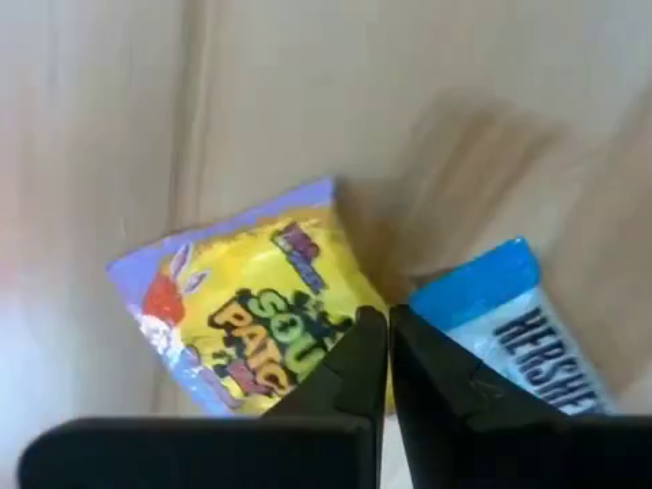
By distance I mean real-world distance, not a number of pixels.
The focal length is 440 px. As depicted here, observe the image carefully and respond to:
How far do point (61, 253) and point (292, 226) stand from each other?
78mm

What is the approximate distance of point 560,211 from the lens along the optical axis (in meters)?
0.10

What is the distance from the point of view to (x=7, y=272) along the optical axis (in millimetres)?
148

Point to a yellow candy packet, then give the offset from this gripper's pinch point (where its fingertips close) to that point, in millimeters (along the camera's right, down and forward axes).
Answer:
[249, 319], offset (-36, 0, 13)

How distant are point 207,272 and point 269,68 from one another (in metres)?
0.06

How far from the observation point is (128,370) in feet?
0.52

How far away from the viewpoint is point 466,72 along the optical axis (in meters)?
0.10

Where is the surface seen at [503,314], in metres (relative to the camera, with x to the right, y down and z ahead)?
(0.047, 0.019, 0.114)

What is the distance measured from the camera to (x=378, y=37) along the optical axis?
96mm

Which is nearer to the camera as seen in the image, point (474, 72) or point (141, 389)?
point (474, 72)

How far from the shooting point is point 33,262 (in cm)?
14.4

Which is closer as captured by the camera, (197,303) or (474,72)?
(474,72)

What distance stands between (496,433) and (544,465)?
10mm

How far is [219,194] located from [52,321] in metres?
0.08

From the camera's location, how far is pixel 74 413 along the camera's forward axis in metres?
0.17

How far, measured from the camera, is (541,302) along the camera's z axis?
0.373 feet

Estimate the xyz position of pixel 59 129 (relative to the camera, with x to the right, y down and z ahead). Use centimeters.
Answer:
(-7.2, -3.1, 12.1)

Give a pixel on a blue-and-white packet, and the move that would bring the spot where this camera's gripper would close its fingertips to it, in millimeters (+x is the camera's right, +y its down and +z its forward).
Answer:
(514, 319), offset (34, 0, 5)

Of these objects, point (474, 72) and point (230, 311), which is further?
point (230, 311)
